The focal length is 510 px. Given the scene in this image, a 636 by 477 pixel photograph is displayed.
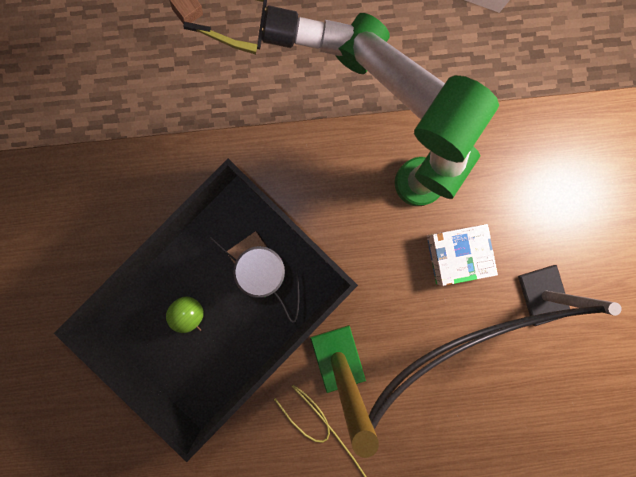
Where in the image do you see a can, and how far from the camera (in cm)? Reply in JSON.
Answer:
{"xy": [258, 272], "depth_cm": 84.4}

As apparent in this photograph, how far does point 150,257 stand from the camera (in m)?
0.911

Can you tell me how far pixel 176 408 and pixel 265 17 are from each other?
70.3 centimetres

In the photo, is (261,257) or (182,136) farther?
(182,136)

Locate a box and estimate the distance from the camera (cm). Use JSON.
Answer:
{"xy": [462, 255], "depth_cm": 91.6}

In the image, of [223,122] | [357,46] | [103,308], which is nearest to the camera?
[357,46]

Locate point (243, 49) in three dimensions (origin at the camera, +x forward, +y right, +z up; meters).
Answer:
(0.847, -0.124, 0.315)

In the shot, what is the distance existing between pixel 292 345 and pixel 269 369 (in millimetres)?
54

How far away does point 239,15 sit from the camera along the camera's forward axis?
1.698m

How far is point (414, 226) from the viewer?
0.963 metres

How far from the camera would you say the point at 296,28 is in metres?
0.843

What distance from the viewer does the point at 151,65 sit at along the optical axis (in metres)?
1.686

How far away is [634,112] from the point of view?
0.980 metres

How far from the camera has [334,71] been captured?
1.704 metres

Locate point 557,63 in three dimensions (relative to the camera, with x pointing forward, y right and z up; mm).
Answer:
(1728, 816, 597)

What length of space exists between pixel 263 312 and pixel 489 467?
0.518m

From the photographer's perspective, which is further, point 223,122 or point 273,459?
point 223,122

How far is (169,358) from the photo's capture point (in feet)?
3.087

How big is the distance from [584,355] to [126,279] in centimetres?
86.2
